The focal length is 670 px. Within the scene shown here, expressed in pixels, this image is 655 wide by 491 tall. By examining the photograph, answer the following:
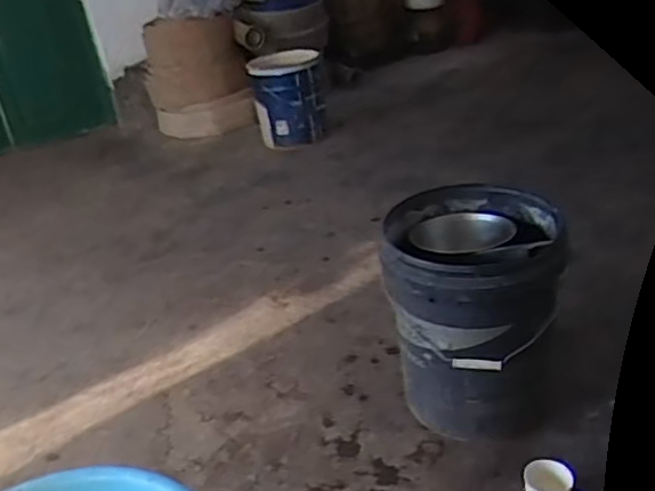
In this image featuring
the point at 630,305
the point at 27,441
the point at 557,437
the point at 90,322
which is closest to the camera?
the point at 557,437

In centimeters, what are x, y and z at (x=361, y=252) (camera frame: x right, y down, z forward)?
(8.8, 1.9, 175.3)

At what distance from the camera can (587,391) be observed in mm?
1192

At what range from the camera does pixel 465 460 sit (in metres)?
1.123

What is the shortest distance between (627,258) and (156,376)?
3.607ft

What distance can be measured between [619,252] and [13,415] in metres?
1.402

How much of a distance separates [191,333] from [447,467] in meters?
0.690

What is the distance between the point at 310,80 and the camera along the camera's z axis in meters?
2.409

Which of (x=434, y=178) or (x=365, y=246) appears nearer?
(x=365, y=246)

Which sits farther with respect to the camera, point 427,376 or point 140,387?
point 140,387

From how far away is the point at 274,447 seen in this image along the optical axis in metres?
1.196

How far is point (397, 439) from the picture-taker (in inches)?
46.60

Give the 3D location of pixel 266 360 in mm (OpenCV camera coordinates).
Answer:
(-128, 241, 1407)

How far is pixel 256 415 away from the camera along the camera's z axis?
127.0 cm

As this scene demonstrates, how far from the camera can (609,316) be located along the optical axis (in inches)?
56.19

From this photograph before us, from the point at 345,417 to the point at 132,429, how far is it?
0.405m

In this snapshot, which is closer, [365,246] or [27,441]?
[27,441]

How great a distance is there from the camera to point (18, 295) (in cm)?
183.3

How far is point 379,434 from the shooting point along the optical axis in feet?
3.922

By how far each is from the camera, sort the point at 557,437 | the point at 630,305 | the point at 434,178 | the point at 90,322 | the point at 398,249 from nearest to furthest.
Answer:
the point at 398,249
the point at 557,437
the point at 630,305
the point at 90,322
the point at 434,178

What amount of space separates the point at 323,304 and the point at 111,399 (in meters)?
0.511

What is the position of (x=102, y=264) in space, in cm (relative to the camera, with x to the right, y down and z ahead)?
(-62.9, 5.3, 186.8)

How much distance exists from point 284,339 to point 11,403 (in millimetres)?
588
